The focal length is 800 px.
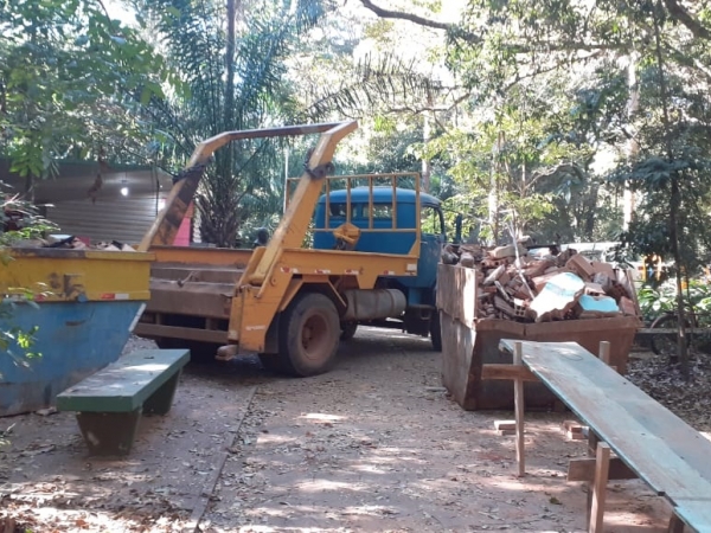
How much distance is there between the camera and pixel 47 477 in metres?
5.23

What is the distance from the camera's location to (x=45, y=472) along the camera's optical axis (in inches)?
211

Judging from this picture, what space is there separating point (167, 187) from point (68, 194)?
6.52 ft

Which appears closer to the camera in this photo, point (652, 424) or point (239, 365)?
point (652, 424)

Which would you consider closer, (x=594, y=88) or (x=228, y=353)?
(x=228, y=353)

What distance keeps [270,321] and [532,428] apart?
3130 mm

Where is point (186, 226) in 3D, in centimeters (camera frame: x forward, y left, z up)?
(2026, 426, 100)

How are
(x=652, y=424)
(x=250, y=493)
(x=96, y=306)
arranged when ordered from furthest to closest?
(x=96, y=306)
(x=250, y=493)
(x=652, y=424)

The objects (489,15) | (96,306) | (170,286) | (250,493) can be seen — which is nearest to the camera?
(250,493)

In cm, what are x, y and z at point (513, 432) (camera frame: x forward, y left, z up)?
(636, -127, -134)

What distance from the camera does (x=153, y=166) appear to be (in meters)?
14.1

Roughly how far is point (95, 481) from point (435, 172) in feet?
91.6

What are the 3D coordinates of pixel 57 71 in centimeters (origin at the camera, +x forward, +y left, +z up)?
(487, 180, 118)

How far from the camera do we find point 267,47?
13998mm

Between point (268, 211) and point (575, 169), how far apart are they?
11333 millimetres

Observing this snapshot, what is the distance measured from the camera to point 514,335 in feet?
24.0

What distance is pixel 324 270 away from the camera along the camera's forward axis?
9.42m

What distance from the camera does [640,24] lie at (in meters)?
9.77

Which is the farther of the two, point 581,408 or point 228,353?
point 228,353

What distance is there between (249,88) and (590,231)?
2267cm

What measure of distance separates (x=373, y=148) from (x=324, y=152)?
64.0 ft

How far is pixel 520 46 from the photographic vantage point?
1112 cm

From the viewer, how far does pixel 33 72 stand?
464 cm
